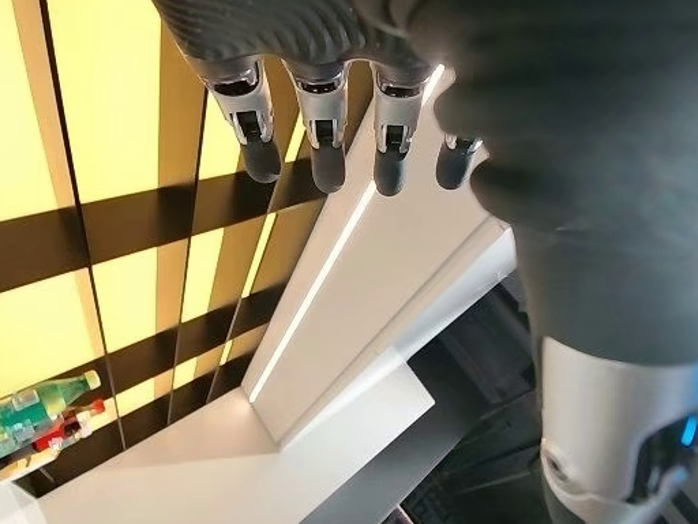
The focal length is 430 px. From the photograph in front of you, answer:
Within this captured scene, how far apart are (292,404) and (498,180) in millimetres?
1312

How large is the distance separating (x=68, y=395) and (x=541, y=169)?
0.801 m

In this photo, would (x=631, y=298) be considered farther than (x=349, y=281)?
No

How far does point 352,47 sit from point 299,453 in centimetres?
152.0

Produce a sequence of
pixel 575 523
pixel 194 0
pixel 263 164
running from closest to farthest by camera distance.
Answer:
pixel 194 0, pixel 575 523, pixel 263 164

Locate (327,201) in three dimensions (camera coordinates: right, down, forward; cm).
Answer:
(-4.6, -13.3, 93.8)

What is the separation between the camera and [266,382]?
137.6 cm

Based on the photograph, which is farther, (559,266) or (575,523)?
(575,523)

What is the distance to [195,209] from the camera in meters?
0.719

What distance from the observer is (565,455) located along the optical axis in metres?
0.103

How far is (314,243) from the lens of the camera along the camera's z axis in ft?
3.328

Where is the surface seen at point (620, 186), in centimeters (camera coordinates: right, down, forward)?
(3.9, -1.1, 6.1)

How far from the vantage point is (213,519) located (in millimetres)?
1220

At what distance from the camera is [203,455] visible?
131.8 cm

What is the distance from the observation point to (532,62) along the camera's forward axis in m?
0.059

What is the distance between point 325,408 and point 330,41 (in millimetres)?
1173

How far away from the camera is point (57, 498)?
1.100 metres

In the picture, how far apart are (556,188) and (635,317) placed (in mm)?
27

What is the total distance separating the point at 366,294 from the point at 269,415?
723 millimetres

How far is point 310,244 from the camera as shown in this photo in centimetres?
102.5

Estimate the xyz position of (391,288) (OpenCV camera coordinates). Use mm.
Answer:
(87, 54, 864)

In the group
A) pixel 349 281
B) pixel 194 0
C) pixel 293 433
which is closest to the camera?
pixel 194 0

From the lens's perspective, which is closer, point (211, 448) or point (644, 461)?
point (644, 461)
